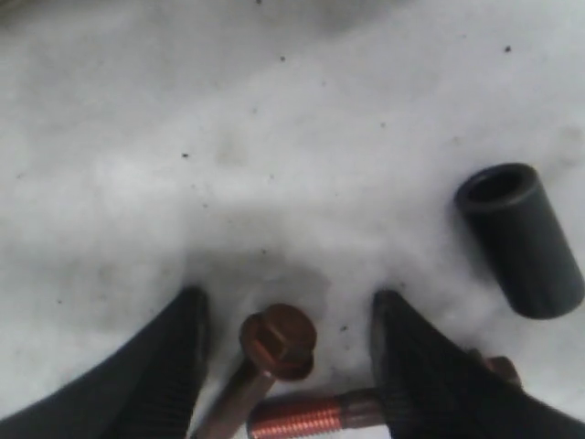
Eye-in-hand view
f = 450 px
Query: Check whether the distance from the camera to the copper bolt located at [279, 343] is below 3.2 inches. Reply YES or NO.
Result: NO
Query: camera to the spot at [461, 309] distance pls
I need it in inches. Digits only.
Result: 4.9
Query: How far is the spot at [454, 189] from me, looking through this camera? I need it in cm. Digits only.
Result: 11.1
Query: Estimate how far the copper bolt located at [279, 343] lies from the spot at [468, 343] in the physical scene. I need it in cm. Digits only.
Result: 5.7
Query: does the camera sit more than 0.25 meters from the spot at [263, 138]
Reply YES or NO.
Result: NO
